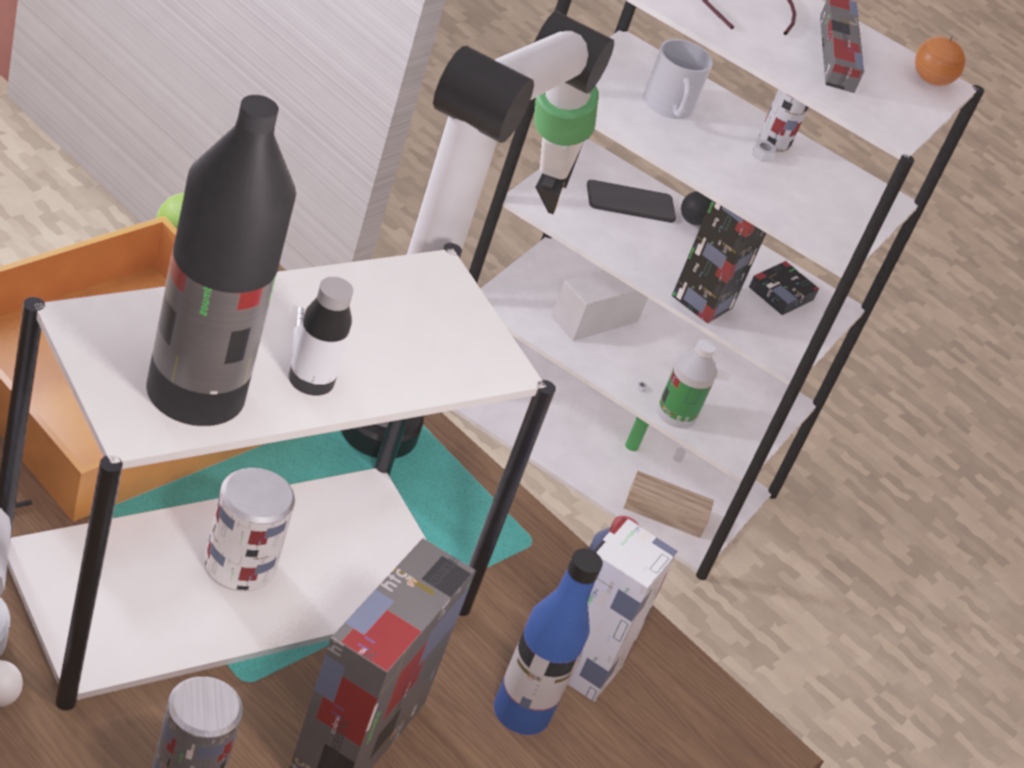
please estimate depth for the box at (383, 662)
1.8 metres
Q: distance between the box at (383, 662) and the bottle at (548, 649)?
0.2 metres
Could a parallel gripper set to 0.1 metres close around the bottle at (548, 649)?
yep
